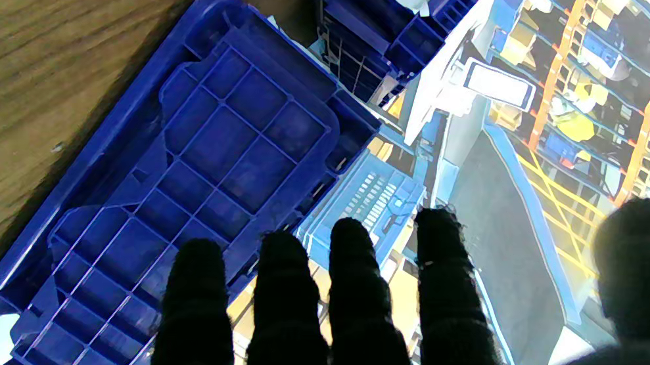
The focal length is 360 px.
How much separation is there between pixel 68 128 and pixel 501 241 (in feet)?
1.821

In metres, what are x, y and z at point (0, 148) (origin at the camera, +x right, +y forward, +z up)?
(-0.166, 0.193, 0.018)

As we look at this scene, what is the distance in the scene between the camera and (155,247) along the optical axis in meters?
0.230

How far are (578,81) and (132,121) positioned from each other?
2.812 feet

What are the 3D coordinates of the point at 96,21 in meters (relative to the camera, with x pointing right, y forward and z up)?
(-0.112, 0.181, 0.079)

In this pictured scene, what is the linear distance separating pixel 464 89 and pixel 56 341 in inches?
25.69

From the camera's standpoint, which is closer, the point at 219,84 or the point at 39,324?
the point at 219,84

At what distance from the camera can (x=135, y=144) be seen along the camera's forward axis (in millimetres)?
231

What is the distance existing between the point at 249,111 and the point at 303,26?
0.277m

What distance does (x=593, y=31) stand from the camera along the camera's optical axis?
2.647ft

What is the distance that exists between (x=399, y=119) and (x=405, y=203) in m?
0.146

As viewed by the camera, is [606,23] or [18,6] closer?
[18,6]

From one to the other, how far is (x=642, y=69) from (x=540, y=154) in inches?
18.58

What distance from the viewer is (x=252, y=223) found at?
0.225 m

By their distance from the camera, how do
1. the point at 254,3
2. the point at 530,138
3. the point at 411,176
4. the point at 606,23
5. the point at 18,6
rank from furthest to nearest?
the point at 606,23, the point at 530,138, the point at 411,176, the point at 254,3, the point at 18,6

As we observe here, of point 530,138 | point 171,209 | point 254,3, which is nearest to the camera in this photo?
point 171,209

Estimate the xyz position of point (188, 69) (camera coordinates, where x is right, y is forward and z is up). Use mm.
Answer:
(-78, 211, 66)

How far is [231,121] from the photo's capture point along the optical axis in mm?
215

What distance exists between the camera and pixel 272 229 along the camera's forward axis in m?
0.226

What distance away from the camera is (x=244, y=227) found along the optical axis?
0.735 ft

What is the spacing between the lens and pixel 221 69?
210mm

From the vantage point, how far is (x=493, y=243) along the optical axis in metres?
0.546

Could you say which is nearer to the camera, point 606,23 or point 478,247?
point 478,247
